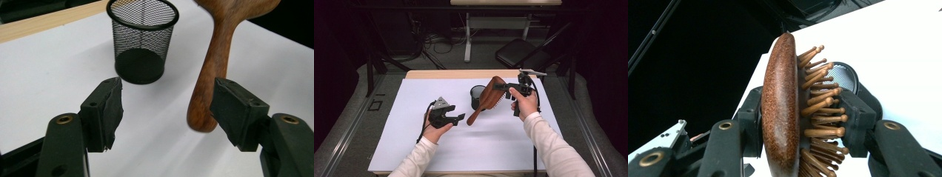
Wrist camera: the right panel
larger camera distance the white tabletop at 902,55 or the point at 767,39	The point at 767,39.
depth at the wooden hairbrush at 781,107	0.064 metres.
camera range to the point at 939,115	0.198 metres.
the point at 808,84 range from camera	0.089 metres.
